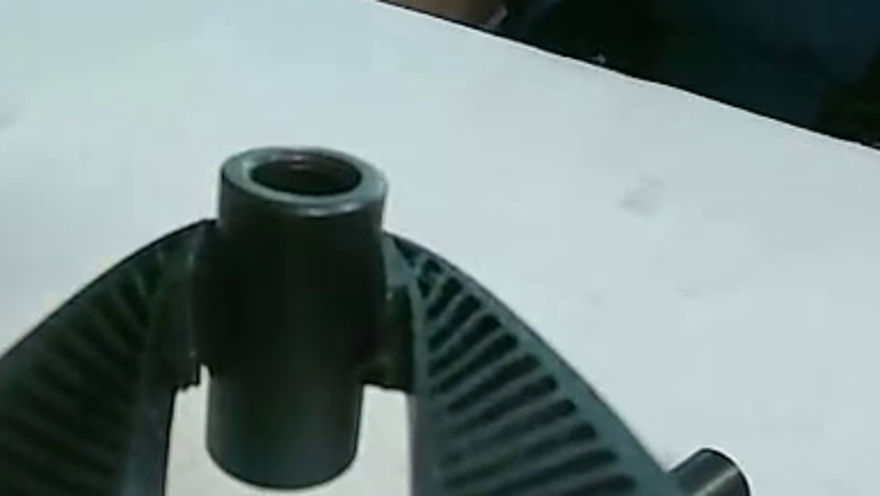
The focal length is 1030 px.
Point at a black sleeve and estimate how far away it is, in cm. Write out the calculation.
Position in the image: (291, 305)
Edge pixels: (287, 488), (295, 147)
Size in the image = √((295 - 287)² + (488 - 147)²) = 341 px
True size ≈ 4.4 cm
Depth = focal length × true size / size in the image = 1030 × 4.4 / 341 = 13.3 cm
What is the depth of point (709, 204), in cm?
43.0
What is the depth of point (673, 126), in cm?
49.2
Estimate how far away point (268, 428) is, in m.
0.13
